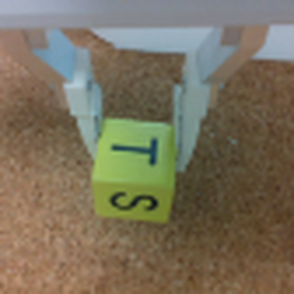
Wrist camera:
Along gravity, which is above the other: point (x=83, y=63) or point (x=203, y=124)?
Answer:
point (x=83, y=63)
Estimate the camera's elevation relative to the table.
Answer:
7.6 inches
